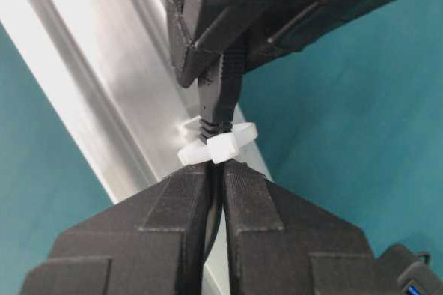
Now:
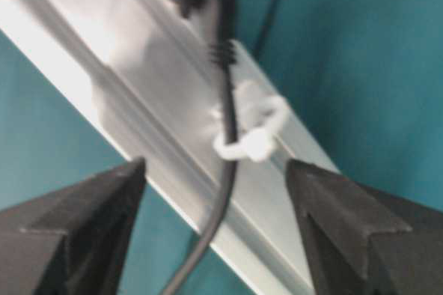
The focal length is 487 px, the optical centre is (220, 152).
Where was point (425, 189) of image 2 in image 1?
hidden
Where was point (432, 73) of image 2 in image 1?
[398, 142]
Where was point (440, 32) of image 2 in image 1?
[416, 106]
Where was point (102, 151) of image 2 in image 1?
[61, 137]
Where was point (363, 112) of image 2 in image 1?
[326, 162]
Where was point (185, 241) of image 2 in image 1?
hidden
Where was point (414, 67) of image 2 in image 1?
[385, 132]
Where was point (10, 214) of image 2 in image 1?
on the gripper
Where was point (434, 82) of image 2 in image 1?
[398, 151]
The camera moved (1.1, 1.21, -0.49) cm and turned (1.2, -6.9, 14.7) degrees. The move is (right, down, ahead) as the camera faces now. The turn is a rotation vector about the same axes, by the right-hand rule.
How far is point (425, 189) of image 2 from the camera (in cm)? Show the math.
Match in image 1: hidden, so can't triangulate
Estimated depth ≈ 24.6 cm
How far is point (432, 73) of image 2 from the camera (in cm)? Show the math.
Match in image 1: (398, 142)
Lens distortion: small
Corrected for the turn = (398, 142) rotated by (-1.2, 6.9, -14.7) degrees = (459, 97)
Disparity in x = 459 - 432 = 27 px
Pixels from centre = 459 - 220 = 239 px
Depth = (focal length · move right - pixels from centre · move ahead) / disparity = (487 · 1.1 - 239 · (-0.49)) / 27 = (535.7 - (-117.11)) / 27 = 652.81 / 27 = 24.2 cm
